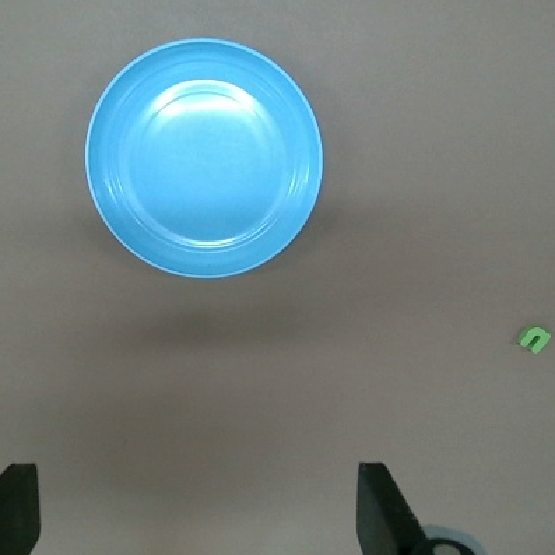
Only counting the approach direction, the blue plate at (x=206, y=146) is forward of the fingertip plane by 31.6 cm.
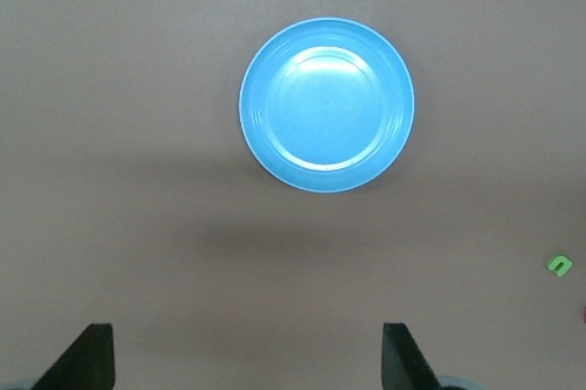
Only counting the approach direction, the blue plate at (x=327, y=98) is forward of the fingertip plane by 37.9 cm.
